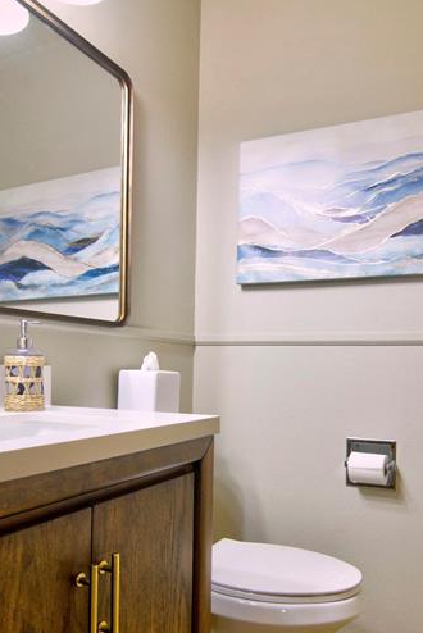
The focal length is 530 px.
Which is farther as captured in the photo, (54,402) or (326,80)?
(326,80)

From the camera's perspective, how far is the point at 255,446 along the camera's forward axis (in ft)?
6.00

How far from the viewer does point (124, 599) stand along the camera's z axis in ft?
2.73

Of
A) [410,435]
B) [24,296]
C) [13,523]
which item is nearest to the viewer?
[13,523]

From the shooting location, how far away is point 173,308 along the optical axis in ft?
6.20

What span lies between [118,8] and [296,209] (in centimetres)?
79

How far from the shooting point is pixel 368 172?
1696 mm

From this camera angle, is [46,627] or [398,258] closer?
[46,627]

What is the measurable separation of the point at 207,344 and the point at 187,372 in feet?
0.41

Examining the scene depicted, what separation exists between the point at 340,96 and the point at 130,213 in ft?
2.64

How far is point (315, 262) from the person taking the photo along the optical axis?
1755 mm

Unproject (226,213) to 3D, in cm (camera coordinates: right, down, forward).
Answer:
(6, -37, 199)

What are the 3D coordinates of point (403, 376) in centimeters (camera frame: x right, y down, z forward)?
(60, 19, 161)

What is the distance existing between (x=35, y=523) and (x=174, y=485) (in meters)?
0.33

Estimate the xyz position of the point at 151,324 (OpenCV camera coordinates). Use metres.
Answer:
(-0.19, 0.03, 1.77)

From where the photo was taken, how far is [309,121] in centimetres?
185

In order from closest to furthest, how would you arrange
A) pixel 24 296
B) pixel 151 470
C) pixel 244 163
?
pixel 151 470, pixel 24 296, pixel 244 163

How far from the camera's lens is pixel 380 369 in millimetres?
1648

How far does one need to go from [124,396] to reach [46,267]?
16.3 inches

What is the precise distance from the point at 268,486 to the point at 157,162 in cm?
116

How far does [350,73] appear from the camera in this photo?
1.80 m

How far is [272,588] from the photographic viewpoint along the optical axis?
46.6 inches

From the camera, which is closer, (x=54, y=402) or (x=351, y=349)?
(x=54, y=402)
